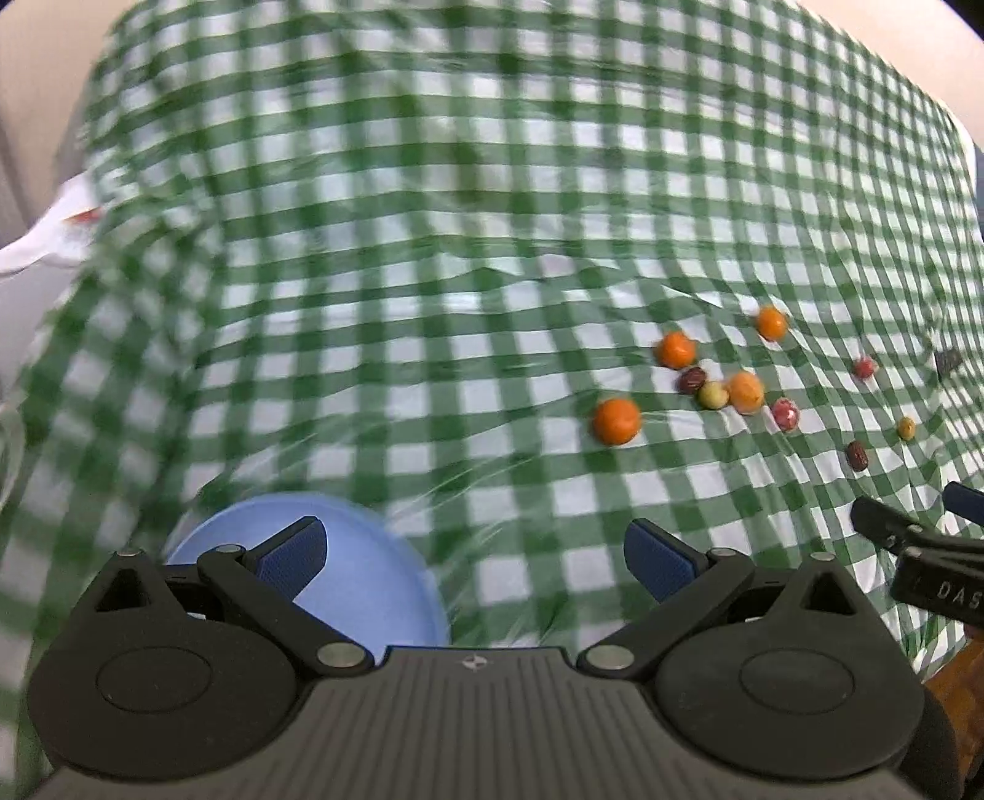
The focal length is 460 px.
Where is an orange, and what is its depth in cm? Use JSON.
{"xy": [616, 418], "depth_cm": 35.9}
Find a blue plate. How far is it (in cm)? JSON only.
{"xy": [374, 590], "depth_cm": 27.5}
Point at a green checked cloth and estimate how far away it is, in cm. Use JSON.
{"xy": [391, 240], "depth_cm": 48.5}
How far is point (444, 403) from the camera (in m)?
0.384
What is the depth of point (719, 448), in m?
0.368
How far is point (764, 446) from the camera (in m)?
0.368
